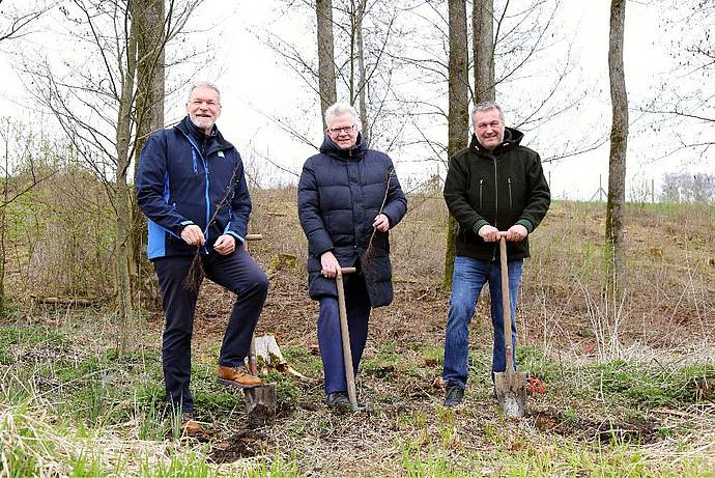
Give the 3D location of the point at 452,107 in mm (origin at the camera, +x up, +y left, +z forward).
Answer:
(1532, -1104, 9031)

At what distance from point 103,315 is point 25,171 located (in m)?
1.81

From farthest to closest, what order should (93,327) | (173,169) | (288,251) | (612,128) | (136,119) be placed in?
(288,251) → (612,128) → (93,327) → (136,119) → (173,169)

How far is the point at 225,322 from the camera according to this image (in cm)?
838

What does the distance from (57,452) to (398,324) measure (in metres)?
5.36

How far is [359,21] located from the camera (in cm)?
952

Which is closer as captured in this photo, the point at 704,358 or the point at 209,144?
the point at 209,144

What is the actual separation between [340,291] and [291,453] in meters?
1.17

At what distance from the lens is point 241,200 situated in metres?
4.95

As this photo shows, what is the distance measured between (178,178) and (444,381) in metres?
2.12

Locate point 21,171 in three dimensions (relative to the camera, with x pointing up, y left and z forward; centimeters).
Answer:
(73, 364, 839)

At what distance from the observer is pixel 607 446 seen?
388cm

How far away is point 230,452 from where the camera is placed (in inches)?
156

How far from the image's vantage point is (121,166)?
567 centimetres

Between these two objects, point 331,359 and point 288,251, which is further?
point 288,251

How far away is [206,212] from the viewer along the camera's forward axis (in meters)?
4.62

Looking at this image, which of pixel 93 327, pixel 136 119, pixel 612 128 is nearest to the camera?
pixel 136 119

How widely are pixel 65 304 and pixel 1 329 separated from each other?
1474 mm

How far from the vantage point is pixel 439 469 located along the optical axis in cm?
350

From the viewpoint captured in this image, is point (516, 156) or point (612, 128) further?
point (612, 128)

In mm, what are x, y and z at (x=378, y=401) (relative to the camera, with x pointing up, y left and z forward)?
(-1062, -139, 5062)

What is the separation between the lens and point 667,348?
24.1ft

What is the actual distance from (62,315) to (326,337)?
180 inches
